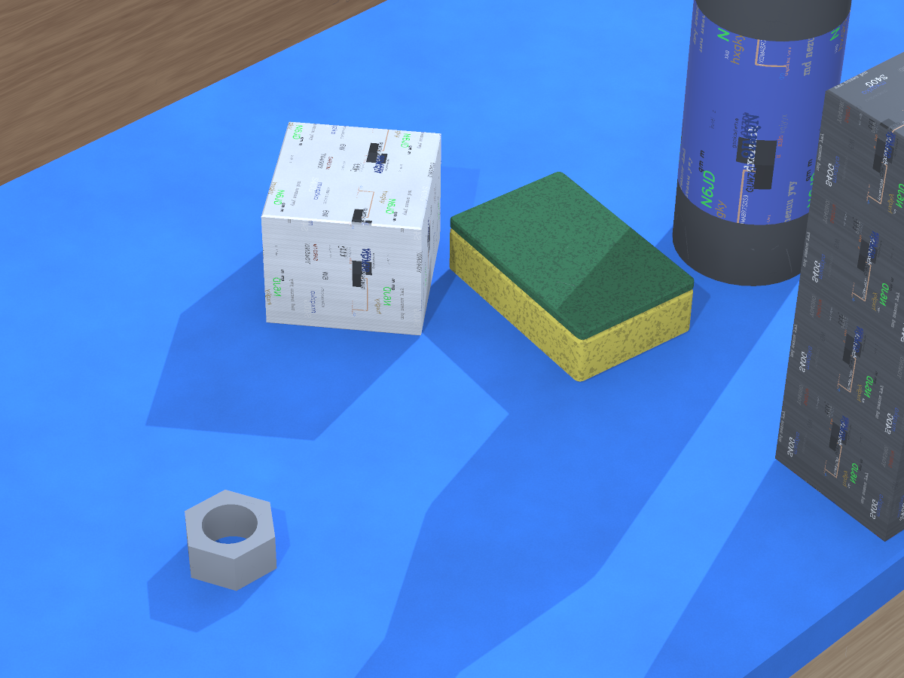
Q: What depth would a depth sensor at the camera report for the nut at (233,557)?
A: The camera is 104.9 centimeters from the nut at (233,557).
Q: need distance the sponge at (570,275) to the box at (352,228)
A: Roughly 11.2 centimeters in a straight line.
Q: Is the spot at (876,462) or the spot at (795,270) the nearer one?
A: The spot at (876,462) is closer.
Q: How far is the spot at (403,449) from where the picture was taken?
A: Depth: 113.3 centimeters.
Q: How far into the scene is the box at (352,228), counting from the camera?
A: Its depth is about 115.6 centimeters.
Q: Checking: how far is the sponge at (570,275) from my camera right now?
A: It's about 118.0 centimeters away.
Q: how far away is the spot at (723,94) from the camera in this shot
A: The camera is 116.1 centimeters from the spot at (723,94).
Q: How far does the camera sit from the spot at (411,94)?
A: The spot at (411,94) sits about 135.7 centimeters away.
